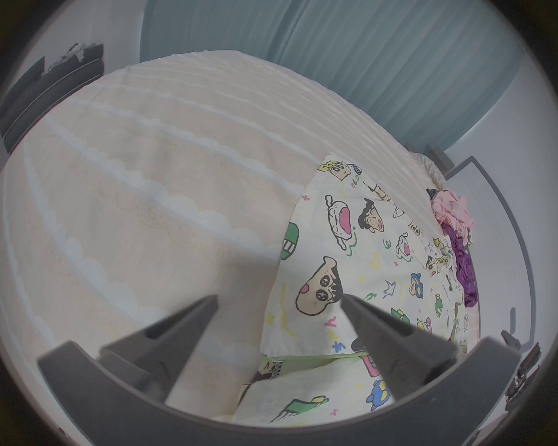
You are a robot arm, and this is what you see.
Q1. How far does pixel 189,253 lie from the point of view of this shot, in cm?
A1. 9.3 centimeters

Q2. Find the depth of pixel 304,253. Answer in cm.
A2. 12.3 centimeters

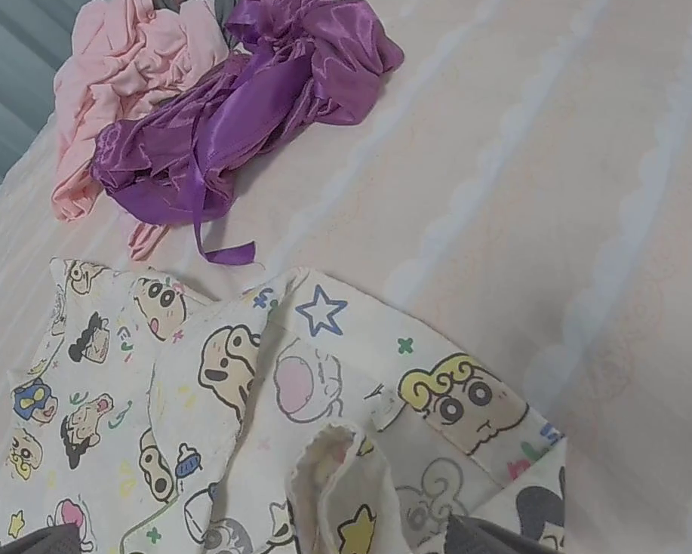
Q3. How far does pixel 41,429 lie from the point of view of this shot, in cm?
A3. 22.8 centimeters

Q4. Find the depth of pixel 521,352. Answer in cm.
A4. 15.4 centimeters

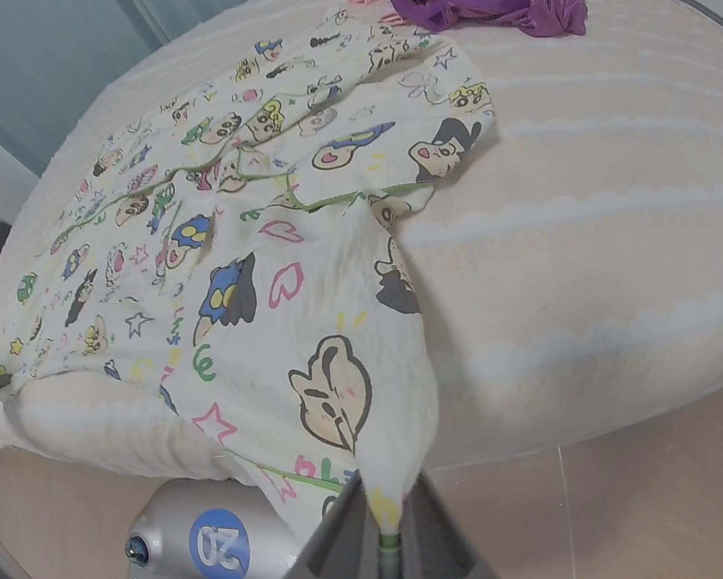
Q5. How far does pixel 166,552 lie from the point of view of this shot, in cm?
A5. 26.5 centimeters

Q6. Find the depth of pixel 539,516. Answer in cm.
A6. 36.1 centimeters

